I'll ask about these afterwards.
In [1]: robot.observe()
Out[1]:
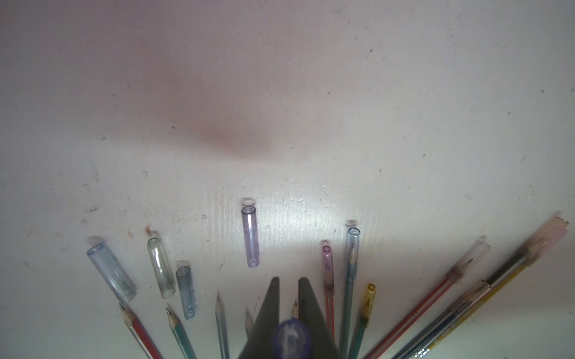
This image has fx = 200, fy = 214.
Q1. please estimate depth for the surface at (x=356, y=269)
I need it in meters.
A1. 0.182 meters or so.

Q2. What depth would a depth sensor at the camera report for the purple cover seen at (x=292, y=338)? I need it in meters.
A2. It's about 0.063 meters away.

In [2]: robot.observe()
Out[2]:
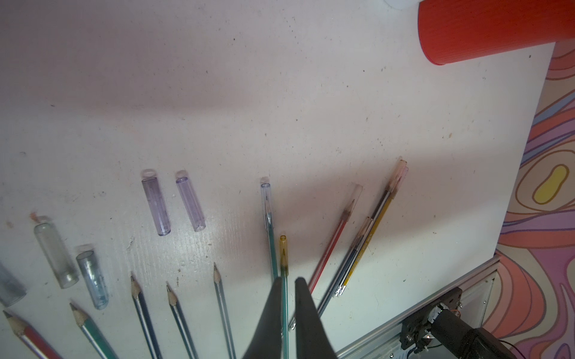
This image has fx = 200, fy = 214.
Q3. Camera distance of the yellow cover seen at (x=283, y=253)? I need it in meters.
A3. Its depth is about 0.231 meters.

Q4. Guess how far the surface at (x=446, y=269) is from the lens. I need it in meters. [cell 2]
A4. Depth: 0.435 meters.

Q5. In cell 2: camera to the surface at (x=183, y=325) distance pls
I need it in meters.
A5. It's roughly 0.202 meters from the lens.

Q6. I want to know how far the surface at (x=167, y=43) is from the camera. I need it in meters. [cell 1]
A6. 0.109 meters from the camera.

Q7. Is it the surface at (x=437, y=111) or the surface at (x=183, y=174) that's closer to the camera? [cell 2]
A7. The surface at (x=183, y=174) is nearer the lens.

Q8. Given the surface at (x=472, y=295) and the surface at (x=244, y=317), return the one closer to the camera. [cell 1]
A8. It's the surface at (x=244, y=317).

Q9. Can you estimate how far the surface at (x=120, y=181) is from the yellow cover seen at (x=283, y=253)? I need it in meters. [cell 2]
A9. Around 0.165 meters, point to point.

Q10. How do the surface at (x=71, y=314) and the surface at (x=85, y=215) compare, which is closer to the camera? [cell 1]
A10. It's the surface at (x=85, y=215).

